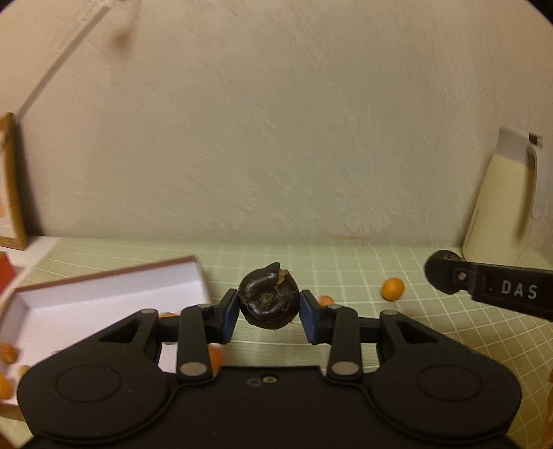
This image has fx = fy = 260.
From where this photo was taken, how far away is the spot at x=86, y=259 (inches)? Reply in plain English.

The camera is 15.1 inches from the spot at x=86, y=259.

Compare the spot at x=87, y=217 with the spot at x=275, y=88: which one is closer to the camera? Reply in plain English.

The spot at x=275, y=88, I think.

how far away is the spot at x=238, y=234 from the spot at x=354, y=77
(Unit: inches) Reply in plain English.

roughly 13.2 inches

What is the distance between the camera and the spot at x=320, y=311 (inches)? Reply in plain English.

Its depth is about 4.2 inches.

